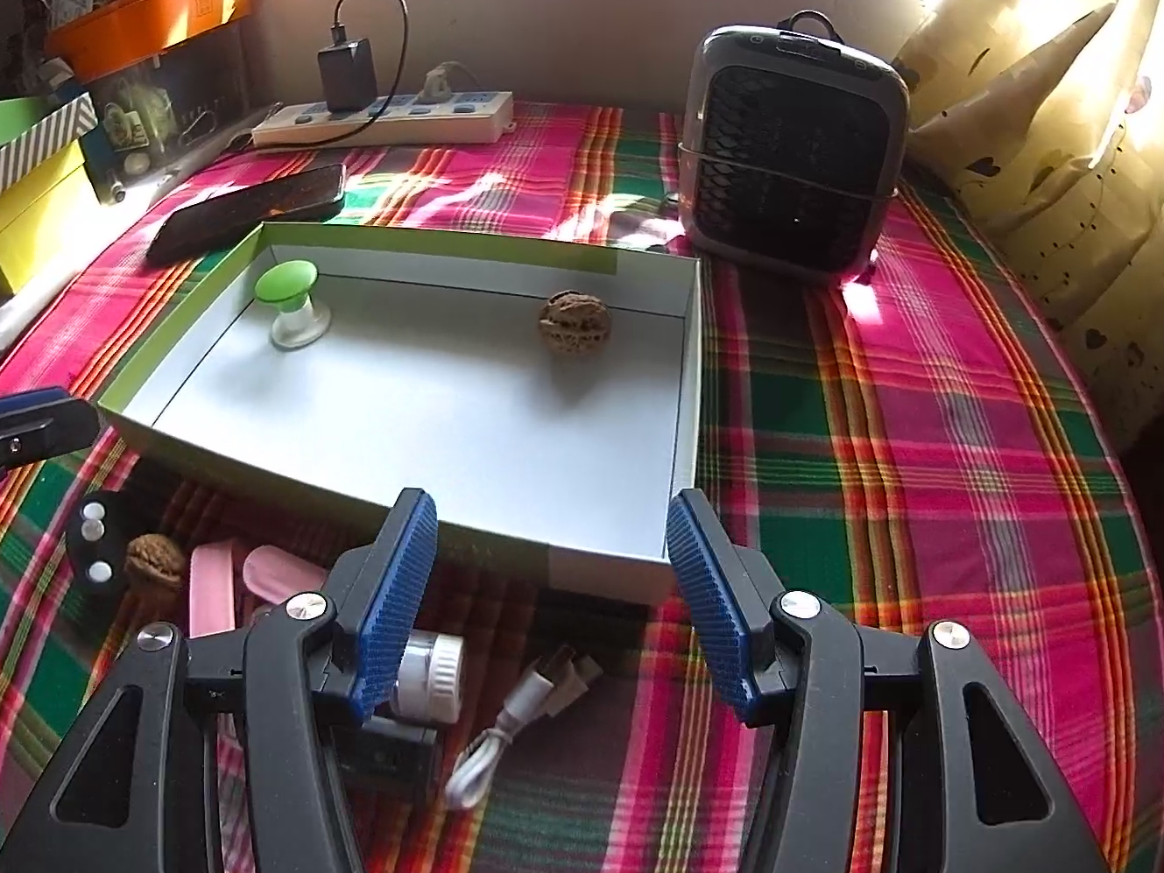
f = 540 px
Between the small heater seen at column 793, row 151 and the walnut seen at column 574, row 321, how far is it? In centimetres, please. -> 14.0 cm
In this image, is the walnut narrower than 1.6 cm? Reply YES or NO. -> NO
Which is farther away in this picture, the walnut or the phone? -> the phone
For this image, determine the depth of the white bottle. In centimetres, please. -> 12.4 cm
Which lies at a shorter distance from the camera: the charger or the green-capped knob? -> the green-capped knob
